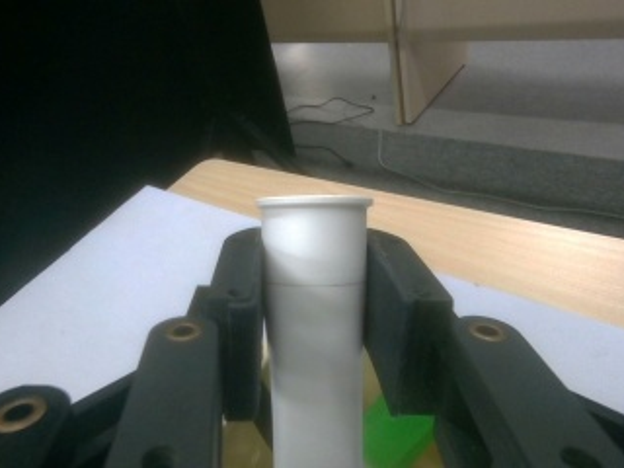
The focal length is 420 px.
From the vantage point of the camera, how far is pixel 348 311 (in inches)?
3.49

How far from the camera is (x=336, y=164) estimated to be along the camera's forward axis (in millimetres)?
1656

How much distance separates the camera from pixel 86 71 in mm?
813

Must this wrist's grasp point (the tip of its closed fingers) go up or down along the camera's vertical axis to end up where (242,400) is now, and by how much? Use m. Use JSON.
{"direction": "down", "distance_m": 0.021}

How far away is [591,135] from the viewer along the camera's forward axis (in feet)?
4.757

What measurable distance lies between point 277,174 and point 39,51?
1.871 feet

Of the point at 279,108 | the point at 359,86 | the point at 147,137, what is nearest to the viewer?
the point at 147,137

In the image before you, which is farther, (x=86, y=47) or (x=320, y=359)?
(x=86, y=47)

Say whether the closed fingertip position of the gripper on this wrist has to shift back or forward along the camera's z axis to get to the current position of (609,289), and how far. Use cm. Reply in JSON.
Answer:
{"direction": "forward", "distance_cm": 19.6}

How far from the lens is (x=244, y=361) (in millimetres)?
74

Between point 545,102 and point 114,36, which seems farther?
point 545,102

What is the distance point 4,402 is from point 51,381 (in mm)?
327

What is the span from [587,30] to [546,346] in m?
1.313

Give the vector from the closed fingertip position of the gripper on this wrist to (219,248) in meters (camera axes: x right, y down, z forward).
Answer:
(-0.087, 0.005, 0.284)

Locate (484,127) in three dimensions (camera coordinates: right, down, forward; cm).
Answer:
(62.6, -38.9, 160.9)

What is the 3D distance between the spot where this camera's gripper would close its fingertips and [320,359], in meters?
0.031

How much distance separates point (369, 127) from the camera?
5.833 feet

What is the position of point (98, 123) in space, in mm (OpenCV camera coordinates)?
(-452, -233, 855)

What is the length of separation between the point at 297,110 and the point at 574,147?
3.745 feet

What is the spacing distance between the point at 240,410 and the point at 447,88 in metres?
2.002

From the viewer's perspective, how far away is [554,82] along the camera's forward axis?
1.726 metres

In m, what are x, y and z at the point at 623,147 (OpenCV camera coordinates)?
(0.948, -0.266, 1.383)

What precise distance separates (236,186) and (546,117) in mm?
1446

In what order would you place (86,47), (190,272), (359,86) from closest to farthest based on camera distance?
(190,272) < (86,47) < (359,86)

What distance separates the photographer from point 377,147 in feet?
5.483

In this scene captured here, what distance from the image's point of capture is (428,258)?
0.361 metres

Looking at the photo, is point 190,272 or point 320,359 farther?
point 190,272
